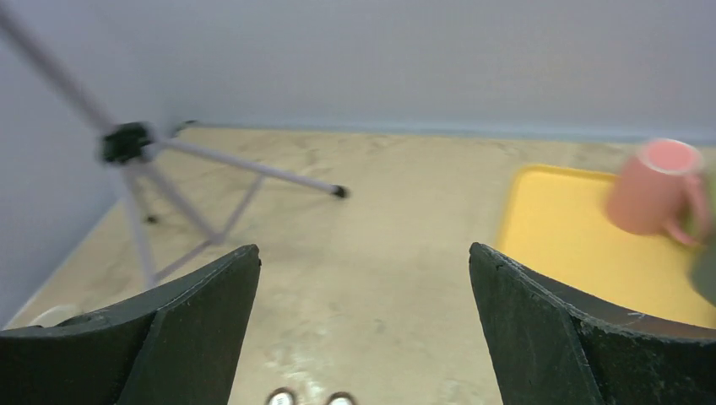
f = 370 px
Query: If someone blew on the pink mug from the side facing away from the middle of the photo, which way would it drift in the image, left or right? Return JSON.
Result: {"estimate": "left"}
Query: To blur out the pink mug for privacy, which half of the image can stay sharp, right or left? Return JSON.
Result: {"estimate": "left"}
